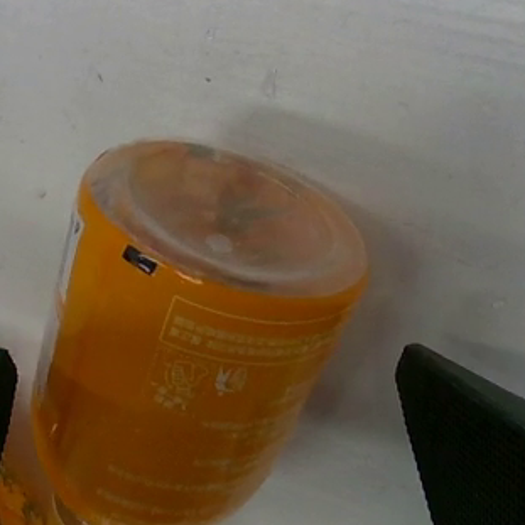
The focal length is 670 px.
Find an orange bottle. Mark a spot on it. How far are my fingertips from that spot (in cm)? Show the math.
Where the fingertips would meet: pixel (206, 352), depth ~ 14.9 cm
Orange bottle: pixel (196, 299), depth ~ 11.5 cm
Forward = object depth - fingertip depth = 11.5 - 14.9 = -3.4 cm
Right of the fingertips ~ -0.1 cm
Down from the fingertips ~ -1.3 cm
Distance = sqrt(forward**2 + right**2 + down**2) = sqrt((-3.4)**2 + (-0.1)**2 + (-1.3)**2) = 3.6 cm
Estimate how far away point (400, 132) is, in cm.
15.7
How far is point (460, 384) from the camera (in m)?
0.12
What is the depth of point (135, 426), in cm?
12.9
